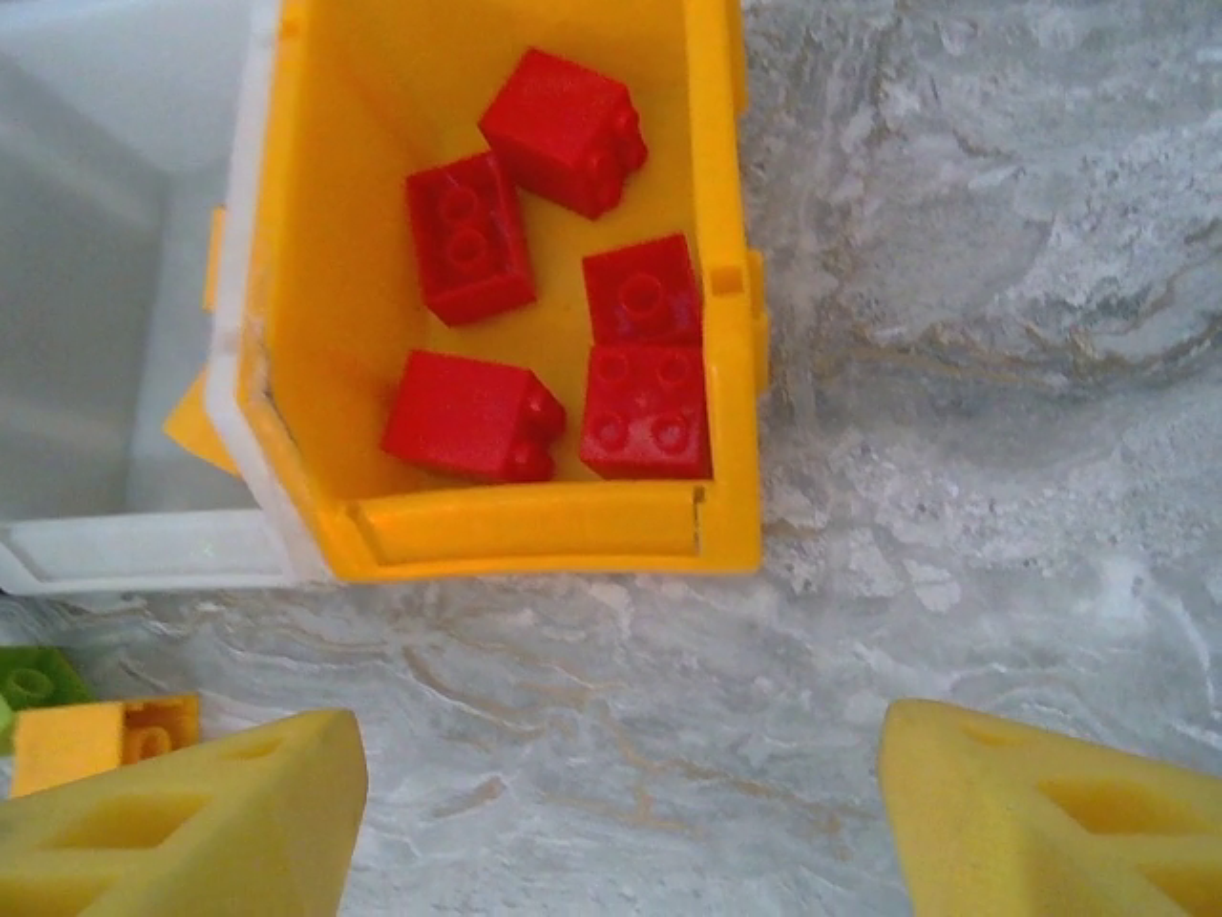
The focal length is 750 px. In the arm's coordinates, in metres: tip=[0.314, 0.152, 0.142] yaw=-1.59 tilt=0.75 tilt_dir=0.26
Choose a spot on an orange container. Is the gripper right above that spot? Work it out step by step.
Orange container: at (554, 528)
Where the gripper would land: (733, 699)
Offset right in the image ≈ -0.039 m
Offset up in the image ≈ 0.044 m
Image right, in the arm's axes = (cos(yaw), sin(yaw)) = (cos(-1.59), sin(-1.59)) = (-0.019, -1.000)
Image up, in the arm's axes = (-sin(yaw), cos(yaw)) = (1.000, -0.019)
Move = offset right × image right + offset up × image up = -0.039 × (-0.019, -1.000) + 0.044 × (1.000, -0.019) = (0.045, 0.038) m
New position = tip + move = (0.314, 0.152) + (0.045, 0.038) = (0.359, 0.190) m
Distance to move = √(0.045² + 0.038²) = 0.059 m
Lined up (within 0.02 m)? 0.059 ≥ 0.02, so no
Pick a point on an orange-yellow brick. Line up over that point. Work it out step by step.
Orange-yellow brick: at (98, 744)
Where the gripper would land: (733, 699)
Offset right in the image ≈ -0.185 m
Offset up in the image ≈ -0.011 m
Image right, in the arm's axes = (cos(yaw), sin(yaw)) = (cos(-1.59), sin(-1.59)) = (-0.019, -1.000)
Image up, in the arm's axes = (-sin(yaw), cos(yaw)) = (1.000, -0.019)
Move = offset right × image right + offset up × image up = -0.185 × (-0.019, -1.000) + (-0.011) × (1.000, -0.019) = (-0.007, 0.185) m
New position = tip + move = (0.314, 0.152) + (-0.007, 0.185) = (0.307, 0.337) m
Distance to move = √((-0.007)² + 0.185²) = 0.185 m
Lined up before moving (within 0.02 m)? 0.185 ≥ 0.02, so no
